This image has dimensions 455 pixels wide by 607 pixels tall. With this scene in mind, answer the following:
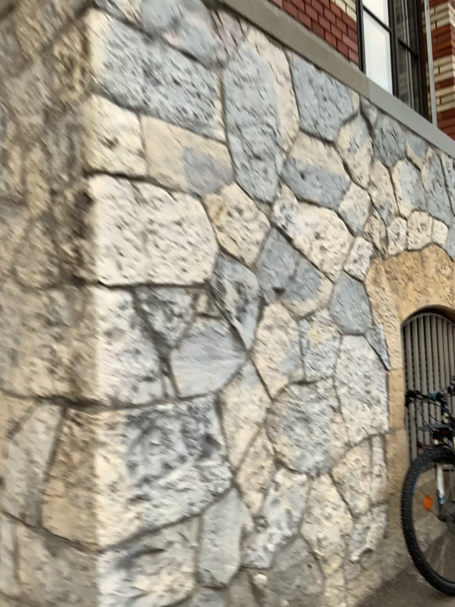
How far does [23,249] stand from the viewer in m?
1.97

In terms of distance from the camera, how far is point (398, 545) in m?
2.89

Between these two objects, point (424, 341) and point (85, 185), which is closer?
point (85, 185)

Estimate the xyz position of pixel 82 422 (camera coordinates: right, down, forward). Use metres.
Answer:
(-0.45, 0.39, 1.58)

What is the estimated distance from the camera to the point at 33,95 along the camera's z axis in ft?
6.35

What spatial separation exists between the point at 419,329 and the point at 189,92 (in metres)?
2.26

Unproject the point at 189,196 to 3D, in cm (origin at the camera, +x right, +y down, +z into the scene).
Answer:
(-14, -37, 189)

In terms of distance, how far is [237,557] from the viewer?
1.93 m

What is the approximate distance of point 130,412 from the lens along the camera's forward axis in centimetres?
163

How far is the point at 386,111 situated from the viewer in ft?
10.5

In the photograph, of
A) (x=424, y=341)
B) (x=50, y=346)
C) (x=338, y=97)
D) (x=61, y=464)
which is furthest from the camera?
(x=424, y=341)

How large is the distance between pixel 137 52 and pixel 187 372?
1142 mm

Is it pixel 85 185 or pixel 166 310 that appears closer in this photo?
pixel 85 185

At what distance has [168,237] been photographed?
5.87 ft

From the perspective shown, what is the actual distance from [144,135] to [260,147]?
654mm

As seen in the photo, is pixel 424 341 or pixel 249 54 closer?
pixel 249 54

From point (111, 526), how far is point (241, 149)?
1509 mm

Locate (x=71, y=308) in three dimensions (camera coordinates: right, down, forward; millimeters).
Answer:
(-501, 37, 1637)

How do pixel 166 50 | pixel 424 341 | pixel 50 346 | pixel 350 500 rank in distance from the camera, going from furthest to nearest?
pixel 424 341 > pixel 350 500 > pixel 166 50 > pixel 50 346

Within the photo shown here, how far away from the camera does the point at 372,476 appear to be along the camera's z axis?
8.90ft

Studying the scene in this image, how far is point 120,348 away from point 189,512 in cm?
65

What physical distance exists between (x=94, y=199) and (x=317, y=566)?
6.18 ft

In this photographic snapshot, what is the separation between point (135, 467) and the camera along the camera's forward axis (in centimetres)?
162
